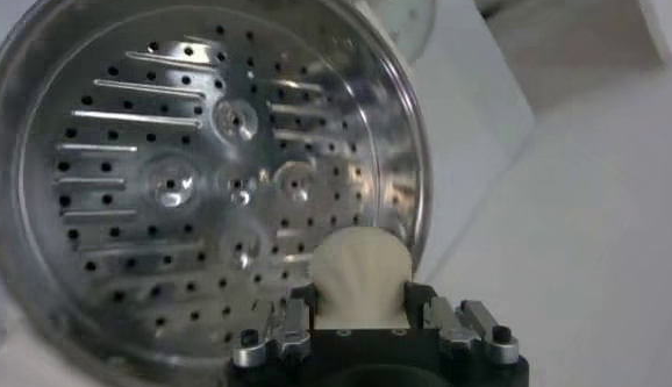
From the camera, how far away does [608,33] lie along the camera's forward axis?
33.20 inches

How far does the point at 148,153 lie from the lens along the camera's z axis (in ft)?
0.94

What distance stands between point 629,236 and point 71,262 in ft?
1.80

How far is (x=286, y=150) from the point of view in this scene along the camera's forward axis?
34.2 cm

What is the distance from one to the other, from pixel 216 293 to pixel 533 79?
91.0cm

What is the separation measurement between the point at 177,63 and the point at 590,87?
755mm

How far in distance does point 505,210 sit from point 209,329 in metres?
0.49

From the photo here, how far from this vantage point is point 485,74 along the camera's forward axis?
68.7 centimetres

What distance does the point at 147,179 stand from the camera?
28.6 centimetres

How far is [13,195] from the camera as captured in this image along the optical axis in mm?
233

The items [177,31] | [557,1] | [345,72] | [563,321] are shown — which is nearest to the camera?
[177,31]

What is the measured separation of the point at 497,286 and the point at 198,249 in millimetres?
393

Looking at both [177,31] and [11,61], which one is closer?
[11,61]

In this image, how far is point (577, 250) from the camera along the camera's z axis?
0.47 meters

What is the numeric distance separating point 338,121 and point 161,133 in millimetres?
157

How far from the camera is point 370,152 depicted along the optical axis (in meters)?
0.38

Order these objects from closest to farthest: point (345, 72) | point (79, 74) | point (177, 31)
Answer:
1. point (79, 74)
2. point (177, 31)
3. point (345, 72)

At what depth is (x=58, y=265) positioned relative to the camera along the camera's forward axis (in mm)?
255

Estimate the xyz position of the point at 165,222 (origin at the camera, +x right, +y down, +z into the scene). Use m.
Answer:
(-0.129, 0.022, 0.291)

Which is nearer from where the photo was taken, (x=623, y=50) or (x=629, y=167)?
(x=629, y=167)

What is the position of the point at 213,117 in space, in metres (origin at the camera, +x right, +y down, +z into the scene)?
(-0.099, -0.060, 0.312)

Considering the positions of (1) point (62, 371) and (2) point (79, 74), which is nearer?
(1) point (62, 371)

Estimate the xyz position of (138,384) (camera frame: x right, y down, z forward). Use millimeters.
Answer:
(-117, 113, 225)
